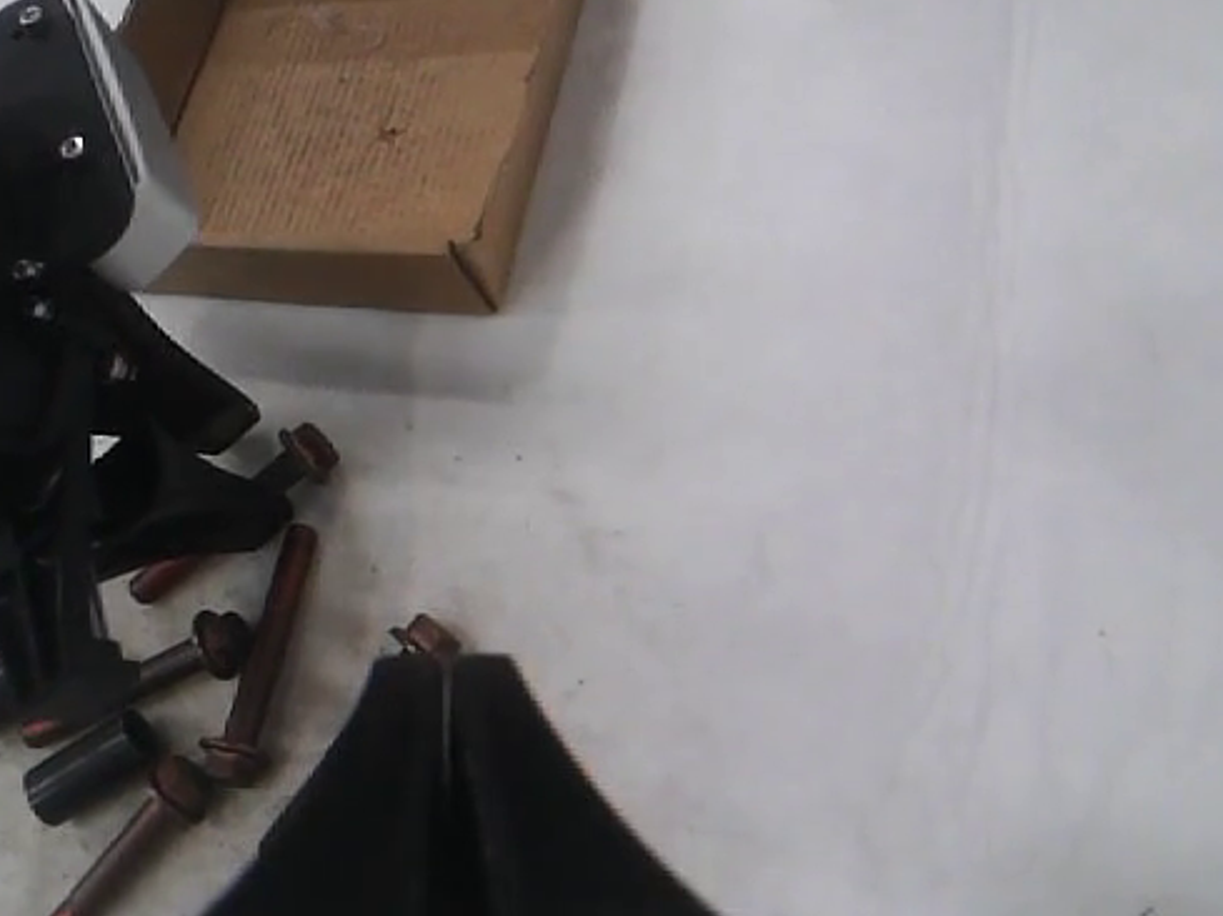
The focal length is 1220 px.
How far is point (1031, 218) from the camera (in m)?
0.34
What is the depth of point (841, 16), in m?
0.39
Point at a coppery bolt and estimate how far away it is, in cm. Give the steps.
Location: (233, 754)
Opposite edges: (221, 782), (316, 545)
Size in the image = sqrt((316 - 221)**2 + (782 - 545)**2) = 255 px
Real size ~ 7.2 cm
Distance = focal length * real size / size in the image = 1220 * 7.2 / 255 = 34.4 cm
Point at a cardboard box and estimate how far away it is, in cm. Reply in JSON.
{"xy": [351, 33], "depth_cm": 45.2}
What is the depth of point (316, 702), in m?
0.34
